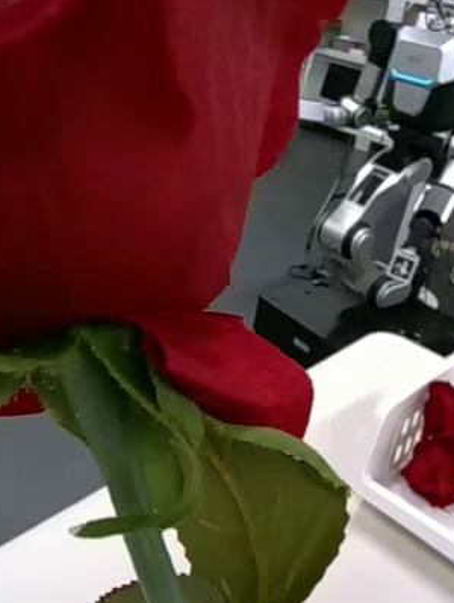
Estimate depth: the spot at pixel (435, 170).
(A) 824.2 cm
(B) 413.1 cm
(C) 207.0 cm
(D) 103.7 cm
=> (C) 207.0 cm
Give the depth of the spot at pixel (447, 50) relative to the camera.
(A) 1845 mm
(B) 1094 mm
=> (A) 1845 mm
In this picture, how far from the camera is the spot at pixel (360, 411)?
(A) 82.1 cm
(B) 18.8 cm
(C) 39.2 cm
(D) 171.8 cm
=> (A) 82.1 cm
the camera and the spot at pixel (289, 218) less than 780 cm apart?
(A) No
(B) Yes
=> (B) Yes
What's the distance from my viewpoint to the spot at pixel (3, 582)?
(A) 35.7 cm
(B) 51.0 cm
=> (B) 51.0 cm
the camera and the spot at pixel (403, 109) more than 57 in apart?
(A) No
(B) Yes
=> (B) Yes
